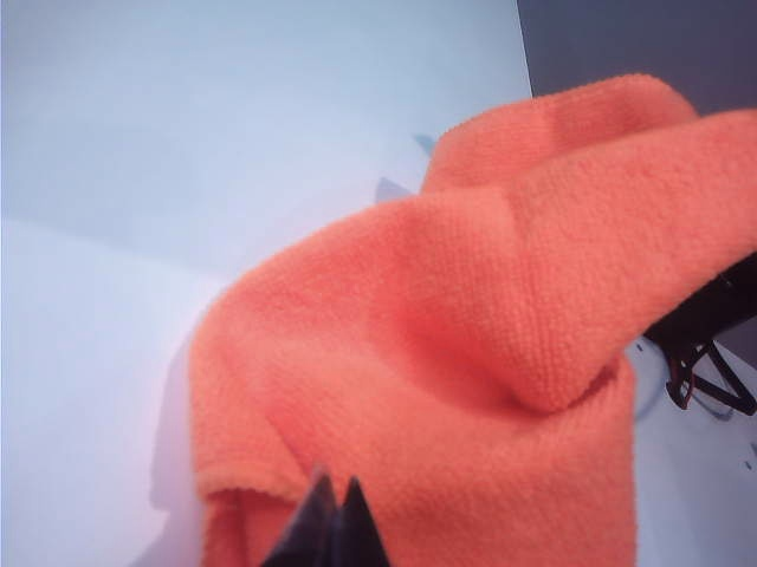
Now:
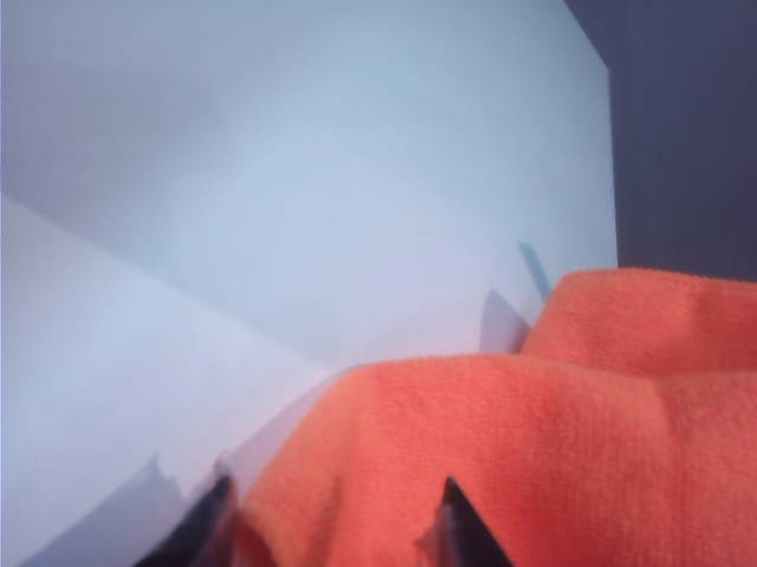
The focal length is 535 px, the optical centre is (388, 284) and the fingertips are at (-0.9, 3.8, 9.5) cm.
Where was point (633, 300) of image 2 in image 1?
[495, 137]
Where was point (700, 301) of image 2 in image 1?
[556, 117]
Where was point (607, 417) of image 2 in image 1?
[455, 233]
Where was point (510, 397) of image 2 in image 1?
[375, 251]
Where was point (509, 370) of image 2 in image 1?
[361, 228]
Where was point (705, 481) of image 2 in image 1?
[549, 258]
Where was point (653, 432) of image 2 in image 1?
[498, 232]
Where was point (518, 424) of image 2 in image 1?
[392, 269]
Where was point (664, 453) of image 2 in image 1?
[509, 246]
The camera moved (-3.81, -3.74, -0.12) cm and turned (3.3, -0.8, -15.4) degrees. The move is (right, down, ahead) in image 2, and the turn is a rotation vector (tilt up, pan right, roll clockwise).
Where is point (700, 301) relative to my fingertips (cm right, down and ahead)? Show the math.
Match in image 1: (556, 117)
Lens distortion: small
Corrected for the turn = (556, 117) rotated by (-3.3, 0.8, 15.4) degrees = (596, 200)
Disparity in x = 596 - 700 = -104 px
Pixels from centre = 596 - 388 = 208 px
Depth = (focal length · move right - pixels from centre · move ahead) / disparity = (535 · (-3.81) - 208 · (-0.12)) / (-104) = (-2038.35 - (-24.96)) / (-104) = -2013.39 / (-104) = 19.4 cm
Right of the camera = (x - centre x) · depth / focal length = (700 - 388) · 19.4 / 535 = 11.3 cm
Down from the camera = (y - centre y) · depth / focal length = (301 - 284) · 19.4 / 535 = 0.6 cm
From the fingertips = (right, down, depth) - fingertips = (11.3, 0.6, 19.4) - (-0.9, 3.8, 9.5) = (12.2, -3.2, 9.9) cm
Between the fingers? no
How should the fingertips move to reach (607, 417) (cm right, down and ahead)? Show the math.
Match in image 1: (455, 233)
Lens distortion: small
Corrected for the turn = (455, 233) rotated by (-3.3, 0.8, 15.4) degrees = (469, 284)
Disparity in x = 469 - 607 = -138 px
Pixels from centre = 469 - 388 = 81 px
Depth = (focal length · move right - pixels from centre · move ahead) / disparity = (535 · (-3.81) - 81 · (-0.12)) / (-138) = (-2038.35 - (-9.72)) / (-138) = -2028.63 / (-138) = 14.7 cm
Right of the camera = (x - centre x) · depth / focal length = (607 - 388) · 14.7 / 535 = 6.0 cm
Down from the camera = (y - centre y) · depth / focal length = (417 - 284) · 14.7 / 535 = 3.7 cm
From the fingertips = (right, down, depth) - fingertips = (6.0, 3.7, 14.7) - (-0.9, 3.8, 9.5) = (6.9, -0.1, 5.2) cm
Between the fingers? no
